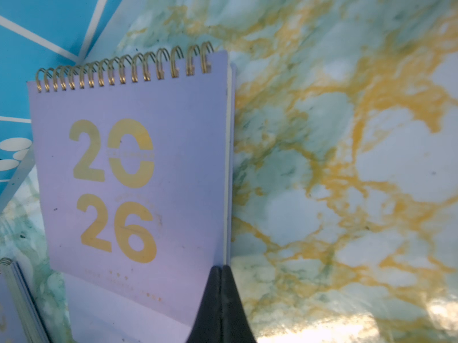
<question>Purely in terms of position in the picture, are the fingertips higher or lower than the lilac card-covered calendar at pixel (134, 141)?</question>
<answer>In the picture, the fingertips appear lower than the lilac card-covered calendar at pixel (134, 141).</answer>
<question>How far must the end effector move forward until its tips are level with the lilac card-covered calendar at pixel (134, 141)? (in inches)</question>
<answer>1.3 in in the pointing direction.</answer>
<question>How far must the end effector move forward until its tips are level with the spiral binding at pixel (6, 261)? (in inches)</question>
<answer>3.3 in in the pointing direction.</answer>
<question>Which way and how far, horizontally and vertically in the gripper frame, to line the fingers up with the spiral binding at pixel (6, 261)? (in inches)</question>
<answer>Move 9.2 in to the left and 3.8 in down.</answer>
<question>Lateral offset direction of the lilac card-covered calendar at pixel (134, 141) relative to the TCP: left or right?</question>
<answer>Left, as far as I can tell.</answer>
